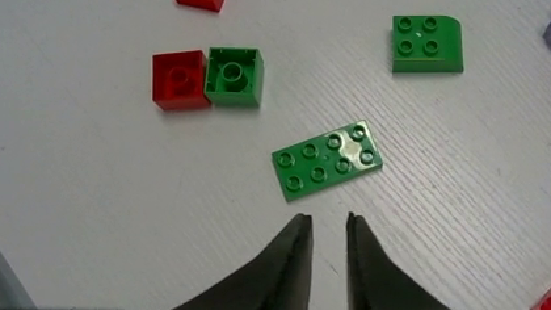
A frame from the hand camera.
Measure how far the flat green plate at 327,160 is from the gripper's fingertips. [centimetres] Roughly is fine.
18 cm

